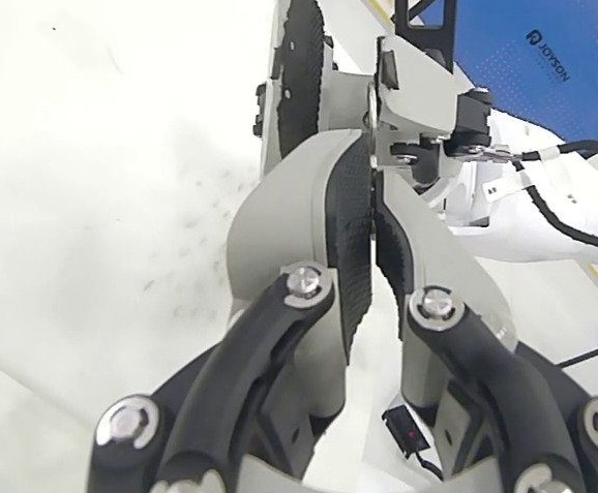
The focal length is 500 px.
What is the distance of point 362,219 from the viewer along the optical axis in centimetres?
12.5

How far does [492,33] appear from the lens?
2.687 metres

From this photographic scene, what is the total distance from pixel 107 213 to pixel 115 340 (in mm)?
71

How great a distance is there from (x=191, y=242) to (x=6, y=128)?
11.6 centimetres

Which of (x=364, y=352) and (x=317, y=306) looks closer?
(x=317, y=306)

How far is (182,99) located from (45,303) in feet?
0.600

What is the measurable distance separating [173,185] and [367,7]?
277.9cm

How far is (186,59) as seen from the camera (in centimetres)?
39.5

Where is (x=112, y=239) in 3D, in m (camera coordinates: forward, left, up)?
(0.289, 0.101, 0.005)

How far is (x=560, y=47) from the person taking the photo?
2585 millimetres

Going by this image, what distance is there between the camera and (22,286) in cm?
24.9

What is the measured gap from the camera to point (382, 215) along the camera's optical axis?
0.116m

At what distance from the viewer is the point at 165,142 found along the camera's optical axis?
1.129 feet

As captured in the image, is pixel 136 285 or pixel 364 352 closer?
pixel 136 285

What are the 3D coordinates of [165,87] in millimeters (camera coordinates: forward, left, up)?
(365, 98, 115)

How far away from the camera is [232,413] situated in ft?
0.250

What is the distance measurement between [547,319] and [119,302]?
265.8cm

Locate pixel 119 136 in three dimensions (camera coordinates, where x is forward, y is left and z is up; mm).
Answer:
(320, 111, 68)

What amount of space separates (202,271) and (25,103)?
13.6 centimetres

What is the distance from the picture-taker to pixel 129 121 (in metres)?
0.330

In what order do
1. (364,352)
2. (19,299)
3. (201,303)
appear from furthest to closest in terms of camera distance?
(364,352) → (201,303) → (19,299)

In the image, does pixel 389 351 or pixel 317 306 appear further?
pixel 389 351

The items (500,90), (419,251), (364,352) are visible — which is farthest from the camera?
(500,90)
